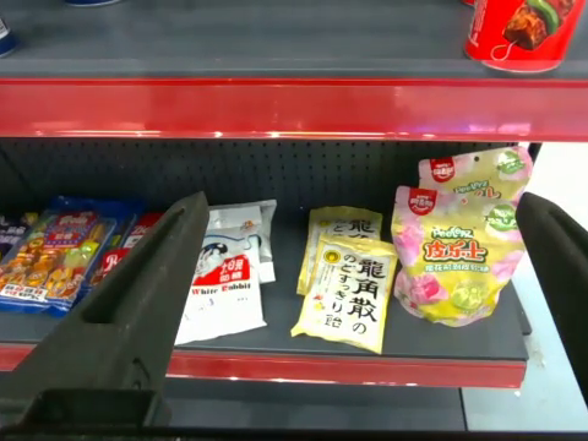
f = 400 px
What is the distance between the camera and the pink-green bag near [459, 239] (centimetres)? Roughly is fine. Answer in a sentence.
=> Measured from the camera, the pink-green bag near [459, 239] is 52cm away.
What distance separates the surface at [391, 97] from the camera (centimetres)? Roughly is fine. Answer in a sentence.
=> The photo places the surface at [391, 97] at a depth of 26cm.
So how far away from us is the surface at [223, 60] in this picture (centimetres)? Roughly is fine. Answer in a sentence.
=> Seen from the camera, the surface at [223, 60] lies at a depth of 29cm.
distance camera the surface at [167, 180]
[centimetres] Roughly is fine. Tell me briefly.
=> Measured from the camera, the surface at [167, 180] is 79cm away.
Please tell me the depth of the surface at [154, 152] as seen from the camera. [centimetres] Roughly is fine. Tell me briefly.
=> The surface at [154, 152] is at a depth of 75cm.
What's the depth of the surface at [17, 267] in this frame (centimetres)? Roughly is fine. Answer in a sentence.
=> The distance from the camera to the surface at [17, 267] comes out to 71cm.
Could you estimate how much farther the surface at [363, 206] is from the camera than the surface at [167, 74] (centimetres)? Roughly is fine. Answer in a sentence.
=> The difference in camera distance, the surface at [363, 206] minus the surface at [167, 74], is 48cm.
What is the distance between the surface at [363, 206] and the pink-green bag near [459, 239], measured point to point (centimetres)? Roughly is fine. Answer in a sentence.
=> Going straight from the surface at [363, 206] to the pink-green bag near [459, 239] covers 26cm.
